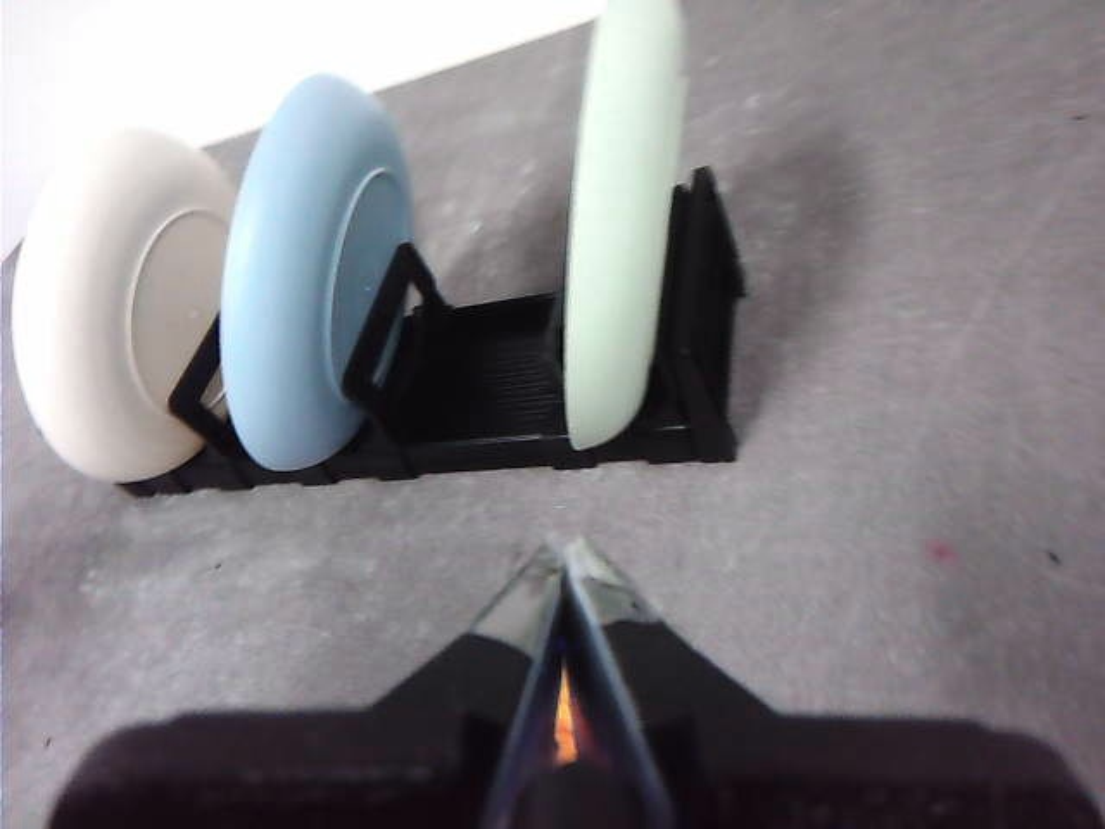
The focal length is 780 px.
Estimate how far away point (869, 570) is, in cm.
30.6
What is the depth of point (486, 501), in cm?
40.3
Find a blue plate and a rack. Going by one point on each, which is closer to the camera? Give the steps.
Blue plate: pixel (320, 223), depth ≈ 32.3 cm
Rack: pixel (470, 398), depth ≈ 44.7 cm
Comparison: 32.3 < 44.7
Answer: blue plate
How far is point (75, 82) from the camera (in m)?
0.842
